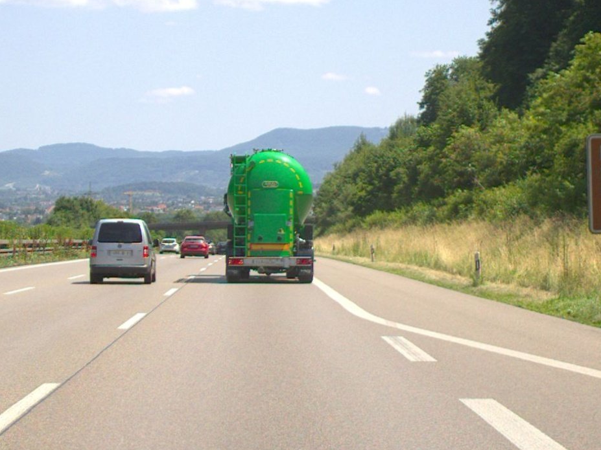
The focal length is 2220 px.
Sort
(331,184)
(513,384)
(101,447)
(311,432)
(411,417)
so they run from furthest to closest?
(331,184) > (513,384) > (411,417) > (311,432) > (101,447)

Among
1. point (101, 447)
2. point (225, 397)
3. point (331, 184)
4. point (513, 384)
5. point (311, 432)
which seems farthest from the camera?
point (331, 184)

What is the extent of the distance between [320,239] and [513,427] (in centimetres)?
4603

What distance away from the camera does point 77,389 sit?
20959 millimetres

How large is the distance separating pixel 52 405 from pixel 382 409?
9.31 feet

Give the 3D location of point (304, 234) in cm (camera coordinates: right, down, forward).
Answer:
(11, 27, 6304)

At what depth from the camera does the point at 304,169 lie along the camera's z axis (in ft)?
208

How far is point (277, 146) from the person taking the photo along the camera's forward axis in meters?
63.9

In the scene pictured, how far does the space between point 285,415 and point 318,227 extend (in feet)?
152

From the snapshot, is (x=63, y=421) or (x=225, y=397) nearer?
(x=63, y=421)

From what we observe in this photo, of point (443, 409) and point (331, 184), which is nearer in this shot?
point (443, 409)

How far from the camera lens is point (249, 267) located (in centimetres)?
6311

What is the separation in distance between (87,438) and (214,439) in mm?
935

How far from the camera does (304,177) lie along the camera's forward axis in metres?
63.4

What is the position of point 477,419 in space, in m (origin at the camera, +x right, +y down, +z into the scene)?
(1.43, 1.56, 17.99)

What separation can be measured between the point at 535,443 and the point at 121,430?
10.4 feet

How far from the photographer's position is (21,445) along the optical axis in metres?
15.5

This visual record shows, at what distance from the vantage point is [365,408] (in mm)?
18975

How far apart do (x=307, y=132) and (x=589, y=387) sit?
42186 mm

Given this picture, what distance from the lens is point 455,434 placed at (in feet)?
54.2

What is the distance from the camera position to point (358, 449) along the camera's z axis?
15.4 metres

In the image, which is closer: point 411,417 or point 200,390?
point 411,417

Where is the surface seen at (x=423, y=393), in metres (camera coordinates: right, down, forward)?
(1.14, 1.55, 20.60)
